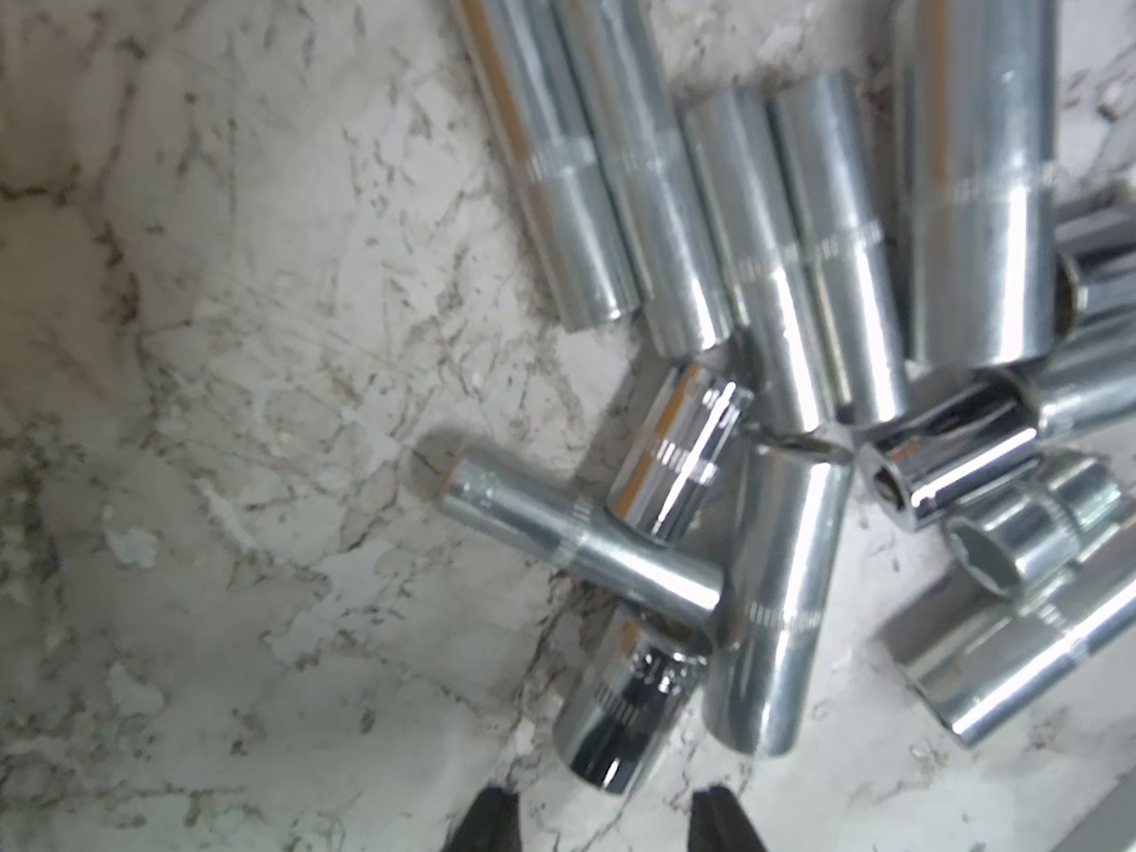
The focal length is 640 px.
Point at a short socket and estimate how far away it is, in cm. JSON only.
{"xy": [666, 480], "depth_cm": 9.1}
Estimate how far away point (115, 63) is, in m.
0.081
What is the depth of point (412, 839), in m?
0.116
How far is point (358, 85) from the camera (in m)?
0.084
